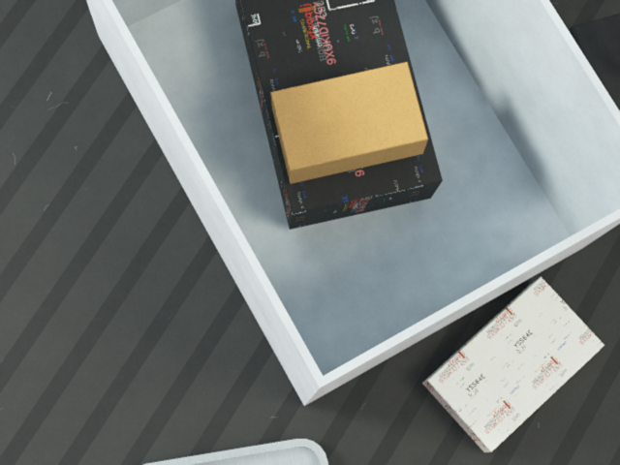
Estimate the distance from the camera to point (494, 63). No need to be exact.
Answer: 1009 mm
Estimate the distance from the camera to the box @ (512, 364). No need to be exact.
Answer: 992 mm
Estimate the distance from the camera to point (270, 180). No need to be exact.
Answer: 1044 mm
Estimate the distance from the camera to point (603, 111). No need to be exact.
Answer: 858 mm
